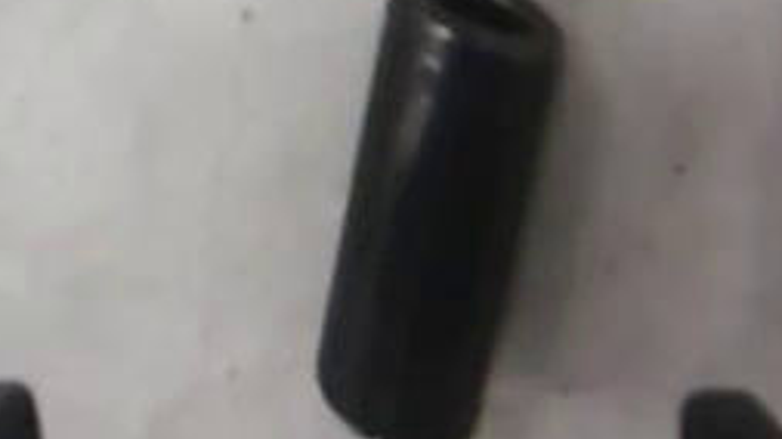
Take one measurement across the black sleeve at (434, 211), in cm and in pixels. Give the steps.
Real span: about 1.6 cm
Endpoints: (350, 194), (523, 229)
Span in the image = sqrt((523 - 350)^2 + (229 - 194)^2) = 177 px
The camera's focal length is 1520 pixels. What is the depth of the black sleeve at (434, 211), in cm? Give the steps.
Distance = focal length * real span / span in the image = 1520 * 1.6 / 177 = 13.7 cm
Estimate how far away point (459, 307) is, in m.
0.138
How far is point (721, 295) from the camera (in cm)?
14.4
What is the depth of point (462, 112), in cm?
13.2
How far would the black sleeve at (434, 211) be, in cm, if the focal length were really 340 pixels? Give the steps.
Distance = focal length * real span / span in the image = 340 * 1.6 / 177 = 3.1 cm
